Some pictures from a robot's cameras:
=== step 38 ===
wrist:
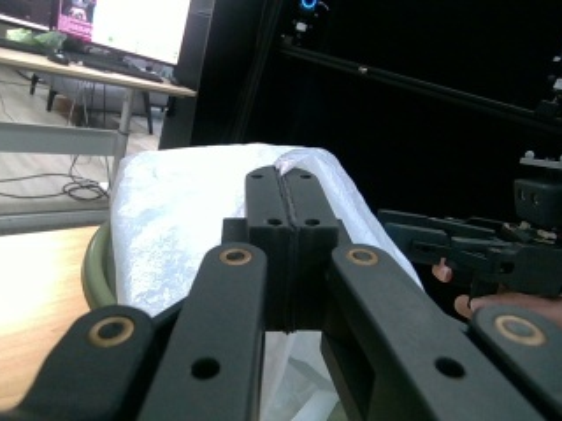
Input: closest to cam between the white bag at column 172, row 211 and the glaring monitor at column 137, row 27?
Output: The white bag is nearer the lens.
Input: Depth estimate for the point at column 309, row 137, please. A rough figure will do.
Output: 1.6 metres or so.
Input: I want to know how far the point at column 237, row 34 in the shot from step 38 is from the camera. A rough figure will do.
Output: About 1.6 metres from the camera.
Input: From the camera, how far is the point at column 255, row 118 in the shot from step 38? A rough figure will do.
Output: About 1.7 metres from the camera.
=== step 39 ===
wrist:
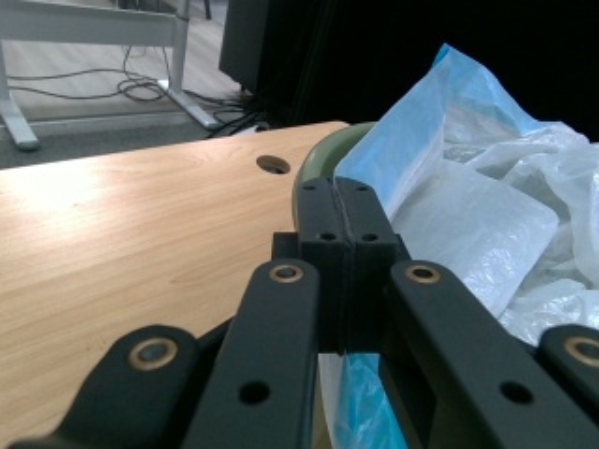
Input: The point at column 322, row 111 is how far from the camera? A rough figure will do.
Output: Maybe 1.8 metres.
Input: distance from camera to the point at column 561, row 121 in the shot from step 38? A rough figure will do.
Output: 1.0 metres.
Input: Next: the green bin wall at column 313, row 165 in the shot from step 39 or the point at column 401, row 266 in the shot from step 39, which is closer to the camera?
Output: Pretty sure it's the point at column 401, row 266 in the shot from step 39.
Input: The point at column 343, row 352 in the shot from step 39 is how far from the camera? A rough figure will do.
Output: About 0.1 metres from the camera.
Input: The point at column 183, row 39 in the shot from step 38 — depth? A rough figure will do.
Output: Roughly 1.8 metres from the viewpoint.
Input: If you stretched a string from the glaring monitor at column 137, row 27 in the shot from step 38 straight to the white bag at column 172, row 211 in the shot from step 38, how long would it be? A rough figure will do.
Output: Roughly 1.9 metres.
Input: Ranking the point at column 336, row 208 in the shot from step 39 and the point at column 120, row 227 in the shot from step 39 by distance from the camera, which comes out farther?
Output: The point at column 120, row 227 in the shot from step 39 is more distant.
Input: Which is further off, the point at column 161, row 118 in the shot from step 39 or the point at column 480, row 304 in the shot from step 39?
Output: The point at column 161, row 118 in the shot from step 39, it's more distant.
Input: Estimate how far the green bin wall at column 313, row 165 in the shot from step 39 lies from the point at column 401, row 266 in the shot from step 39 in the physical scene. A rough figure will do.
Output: Around 0.1 metres, point to point.
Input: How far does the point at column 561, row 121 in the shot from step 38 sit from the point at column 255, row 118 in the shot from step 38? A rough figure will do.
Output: That's roughly 1.1 metres.
